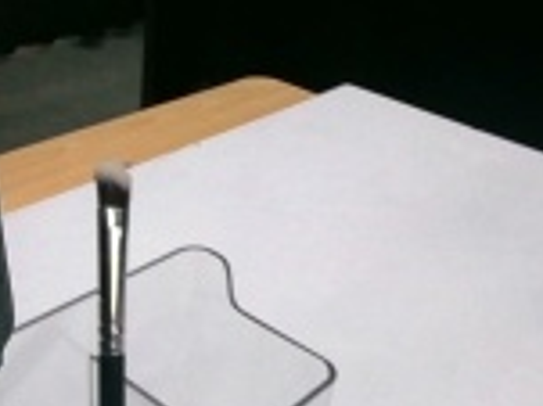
- nearest to cam (the brush at (113,335)|point (98,73)): The brush at (113,335).
- farther from lens, point (88,23) or point (116,231): Point (88,23).
- the organizer at (257,404) camera distance: 24.1 cm.
- distance from camera to point (246,271): 42.2 cm.
- point (77,34) range from camera: 270.0 cm.
- point (170,44) depth value: 160.6 cm.
- est. distance the brush at (113,335) to the organizer at (257,404): 6.2 cm.
- distance between point (170,44) and point (98,73): 101.7 cm.
